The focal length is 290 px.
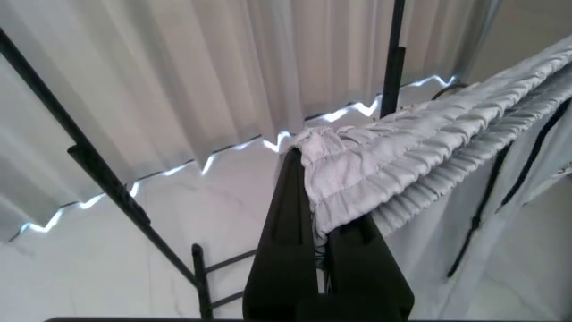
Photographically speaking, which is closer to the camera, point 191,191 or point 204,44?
point 204,44

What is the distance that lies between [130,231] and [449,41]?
200.7 cm

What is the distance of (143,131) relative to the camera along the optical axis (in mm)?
1355

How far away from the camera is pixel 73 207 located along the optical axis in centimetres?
144.1

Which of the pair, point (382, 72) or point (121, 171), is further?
point (382, 72)

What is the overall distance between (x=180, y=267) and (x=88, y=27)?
89.6 centimetres

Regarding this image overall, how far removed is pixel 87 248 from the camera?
1270 millimetres

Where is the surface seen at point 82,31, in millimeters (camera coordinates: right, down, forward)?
(-718, -467, 1012)

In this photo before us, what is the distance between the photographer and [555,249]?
1015 millimetres

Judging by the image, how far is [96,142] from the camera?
1275mm

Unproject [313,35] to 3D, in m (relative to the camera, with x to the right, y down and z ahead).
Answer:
(0.133, -0.593, 1.336)

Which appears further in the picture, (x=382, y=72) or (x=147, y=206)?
(x=382, y=72)

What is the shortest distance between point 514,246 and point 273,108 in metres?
1.149

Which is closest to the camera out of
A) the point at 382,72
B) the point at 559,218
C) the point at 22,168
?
the point at 559,218

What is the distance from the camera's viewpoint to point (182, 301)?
1055 millimetres

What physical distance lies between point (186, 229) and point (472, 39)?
179.1 cm

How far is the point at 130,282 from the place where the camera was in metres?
1.132

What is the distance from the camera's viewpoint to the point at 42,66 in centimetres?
103.7

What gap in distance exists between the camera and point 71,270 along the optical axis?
1201 mm

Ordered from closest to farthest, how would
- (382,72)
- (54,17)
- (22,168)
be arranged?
(54,17) < (22,168) < (382,72)

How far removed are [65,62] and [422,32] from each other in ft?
5.597

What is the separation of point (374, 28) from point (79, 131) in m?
1.325

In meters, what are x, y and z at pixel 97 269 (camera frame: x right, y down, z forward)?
(-0.778, 0.444, 1.190)
